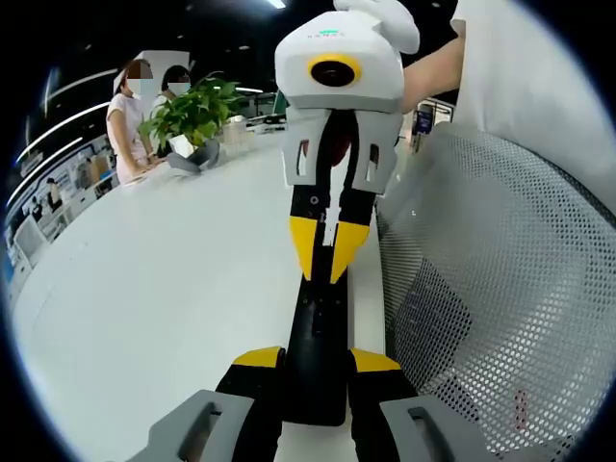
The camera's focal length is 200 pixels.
In this picture, how far from the camera is the point at <311, 137>? (Unit: inches) A rough figure will do.
=> 5 inches
What is the distance between the camera and the potted plant near <192, 111>? (Unit: inches) A rough figure will do.
=> 16 inches
Compute the depth of the slim black remote control near <318, 332> in camera coordinates. (Unit: inches) A rough figure will do.
=> 5 inches
How far apart are the slim black remote control near <318, 332> and the potted plant near <192, 111> in real space, point to point? (Unit: inches) A rough figure will do.
=> 26 inches
